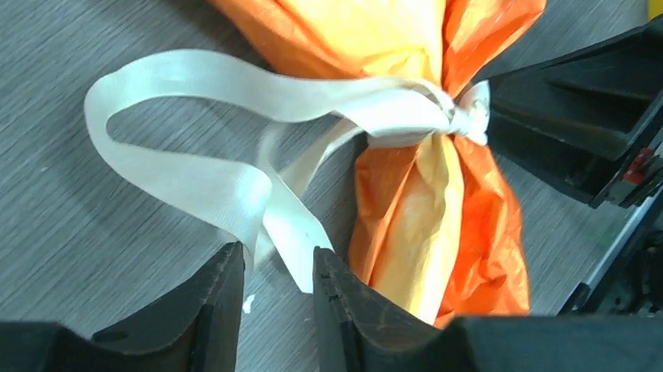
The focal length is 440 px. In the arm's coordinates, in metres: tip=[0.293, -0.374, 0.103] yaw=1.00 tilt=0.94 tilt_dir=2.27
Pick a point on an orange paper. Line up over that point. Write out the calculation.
Orange paper: at (342, 16)
Going straight down, the gripper lands at: (215, 237)
Gap right in the image ≈ 0.036 m
Gap up in the image ≈ 0.094 m
Image right, in the arm's axes = (cos(yaw), sin(yaw)) = (cos(1.00), sin(1.00)) = (0.540, 0.841)
Image up, in the arm's axes = (-sin(yaw), cos(yaw)) = (-0.841, 0.540)
Move = gap right × image right + gap up × image up = 0.036 × (0.540, 0.841) + 0.094 × (-0.841, 0.540) = (-0.060, 0.081) m
Target = tip + move = (0.293, -0.374) + (-0.060, 0.081) = (0.233, -0.293) m
Distance to move = √((-0.060)² + 0.081²) = 0.101 m
Lined up to begin with (within 0.02 m)? 0.101 ≥ 0.02, so no
